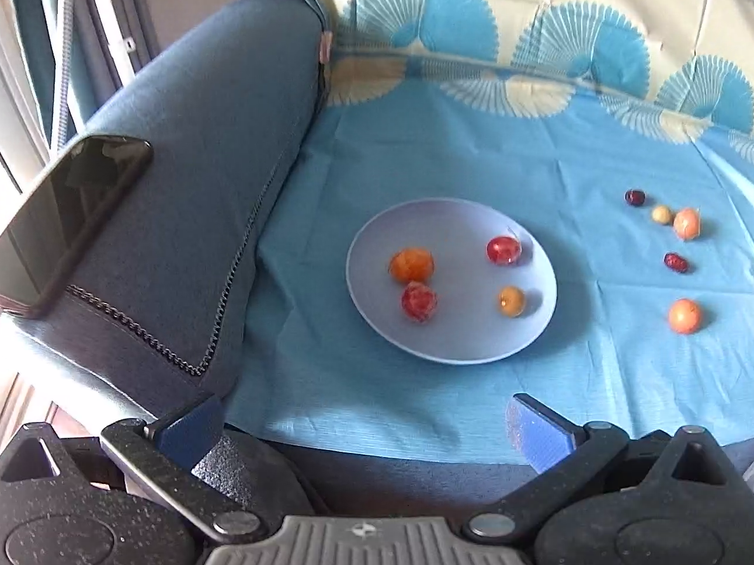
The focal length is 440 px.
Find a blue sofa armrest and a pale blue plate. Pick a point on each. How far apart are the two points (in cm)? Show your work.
Blue sofa armrest: at (205, 147), depth ~ 34.4 cm
Pale blue plate: at (438, 334), depth ~ 37.0 cm
Offset in the image plane ~ 25.8 cm
Depth offset = 37.0 - 34.4 = 2.6 cm
Total distance = sqrt(offset in the image plane**2 + depth offset**2) = sqrt(25.8**2 + 2.6**2) = 25.9 cm
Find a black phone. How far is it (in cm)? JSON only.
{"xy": [65, 218], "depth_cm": 23.8}
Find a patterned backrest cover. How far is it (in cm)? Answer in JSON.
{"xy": [555, 19], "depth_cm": 57.0}
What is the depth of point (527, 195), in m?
0.500
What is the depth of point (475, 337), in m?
0.369
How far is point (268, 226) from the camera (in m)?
0.451
